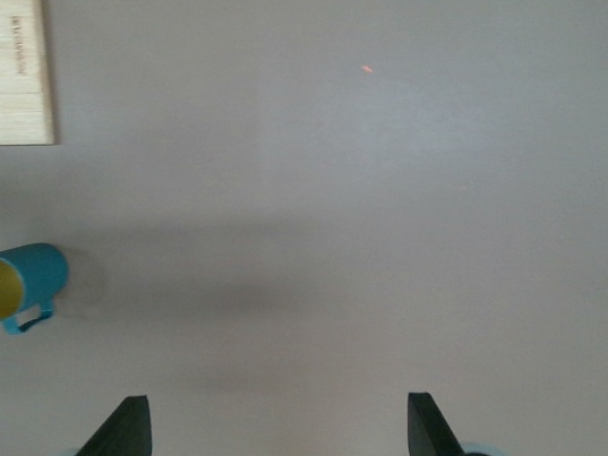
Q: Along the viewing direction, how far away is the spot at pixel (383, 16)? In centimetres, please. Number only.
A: 54.0
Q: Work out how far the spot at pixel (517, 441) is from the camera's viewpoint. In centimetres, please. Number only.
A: 60.8
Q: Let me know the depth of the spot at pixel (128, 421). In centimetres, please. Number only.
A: 13.1
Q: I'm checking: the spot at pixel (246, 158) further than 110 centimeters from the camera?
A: No.
